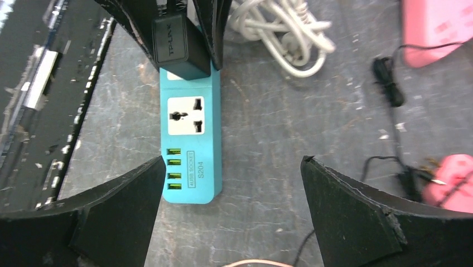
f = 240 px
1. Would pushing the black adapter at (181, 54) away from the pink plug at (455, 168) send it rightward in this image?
no
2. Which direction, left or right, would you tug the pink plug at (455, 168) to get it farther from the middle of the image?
right
